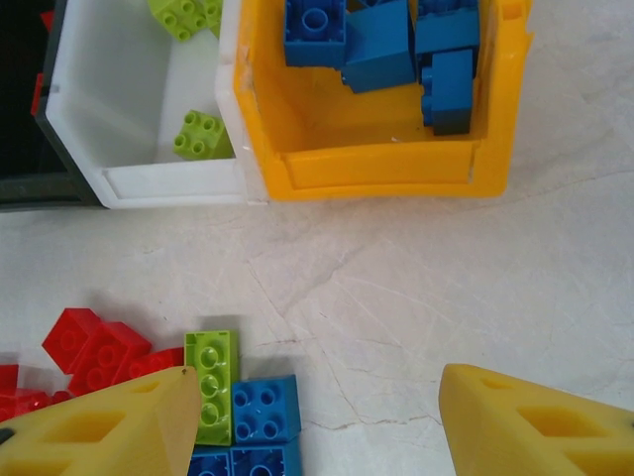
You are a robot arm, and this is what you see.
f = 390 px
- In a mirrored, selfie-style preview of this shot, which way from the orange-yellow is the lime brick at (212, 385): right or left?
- Right
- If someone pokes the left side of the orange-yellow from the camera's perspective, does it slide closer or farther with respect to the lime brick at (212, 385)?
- Farther
